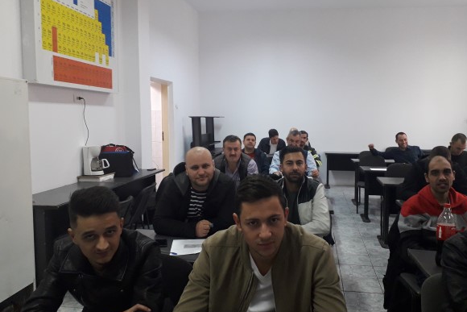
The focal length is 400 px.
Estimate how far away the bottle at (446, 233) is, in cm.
199.0
